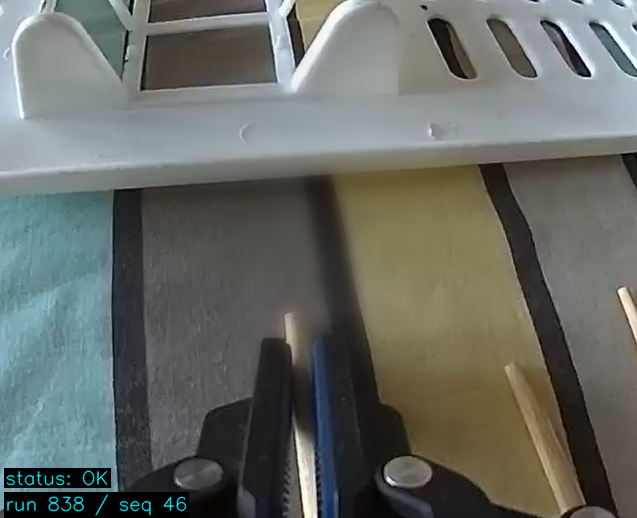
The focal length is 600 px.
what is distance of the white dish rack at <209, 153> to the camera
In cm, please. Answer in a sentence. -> The white dish rack at <209, 153> sits about 14.7 centimeters away.
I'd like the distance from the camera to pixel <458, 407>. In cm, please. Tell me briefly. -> Around 13.4 centimeters.
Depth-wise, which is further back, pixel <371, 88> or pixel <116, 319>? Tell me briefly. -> Farther: pixel <371, 88>
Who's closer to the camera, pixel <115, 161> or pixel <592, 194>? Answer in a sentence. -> The nearer one is pixel <115, 161>.
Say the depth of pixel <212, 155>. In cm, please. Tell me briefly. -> Around 14.6 centimeters.
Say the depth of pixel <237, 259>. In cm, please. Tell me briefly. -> Roughly 14.7 centimeters.
